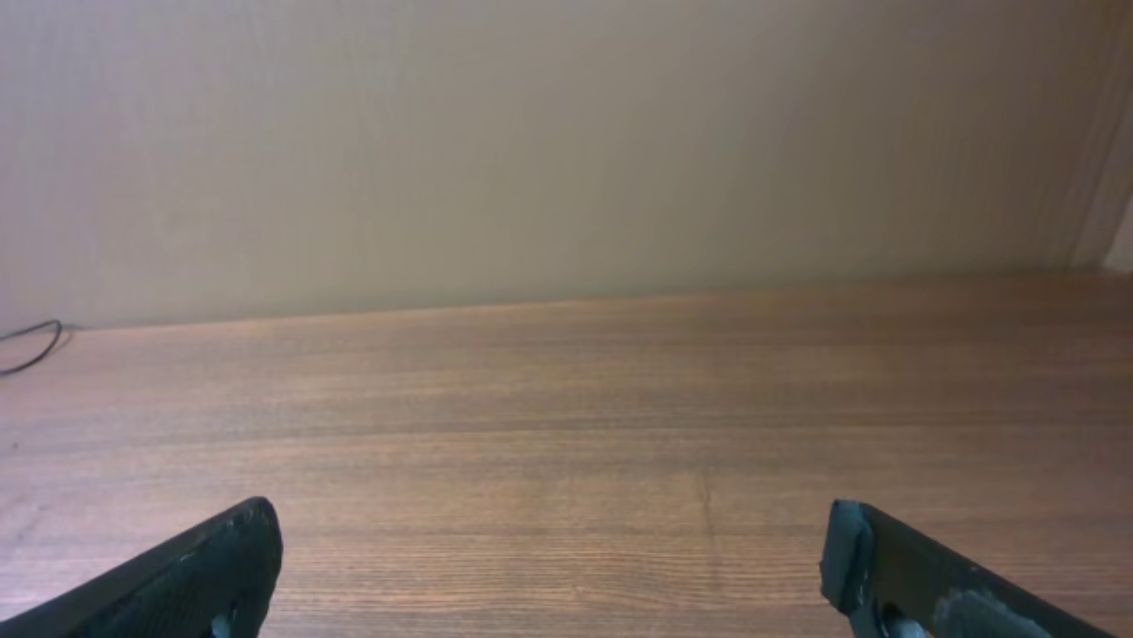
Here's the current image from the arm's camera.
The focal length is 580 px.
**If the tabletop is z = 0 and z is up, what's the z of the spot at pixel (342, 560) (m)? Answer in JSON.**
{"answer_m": 0.000}

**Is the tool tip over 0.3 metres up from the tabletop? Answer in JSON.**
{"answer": false}

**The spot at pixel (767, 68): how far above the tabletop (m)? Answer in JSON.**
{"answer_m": 0.222}

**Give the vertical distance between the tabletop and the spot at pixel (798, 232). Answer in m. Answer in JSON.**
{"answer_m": 0.056}

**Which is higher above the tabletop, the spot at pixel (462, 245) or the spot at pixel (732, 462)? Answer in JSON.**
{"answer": "spot at pixel (462, 245)"}

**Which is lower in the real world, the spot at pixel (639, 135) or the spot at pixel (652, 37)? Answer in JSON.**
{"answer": "spot at pixel (639, 135)"}

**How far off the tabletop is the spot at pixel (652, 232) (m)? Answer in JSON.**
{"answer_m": 0.066}

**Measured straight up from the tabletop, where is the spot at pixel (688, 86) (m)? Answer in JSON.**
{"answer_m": 0.211}

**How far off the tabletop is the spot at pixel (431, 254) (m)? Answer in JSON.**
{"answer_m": 0.058}

